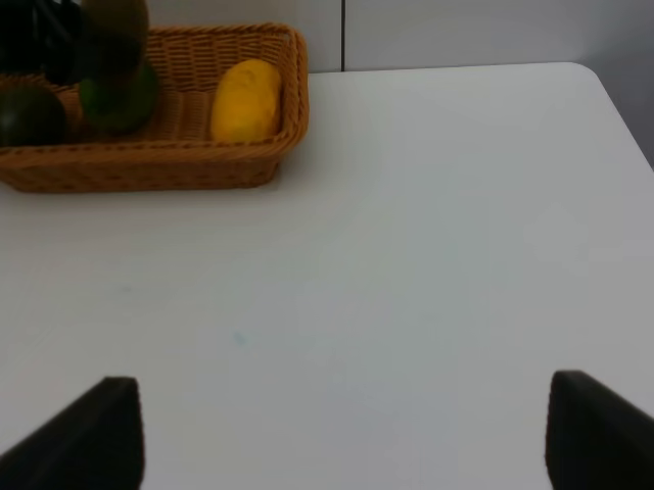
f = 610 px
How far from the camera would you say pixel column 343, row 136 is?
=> 58.5 centimeters
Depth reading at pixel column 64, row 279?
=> 47.0 centimeters
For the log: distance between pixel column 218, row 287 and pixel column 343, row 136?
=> 20.8 centimeters
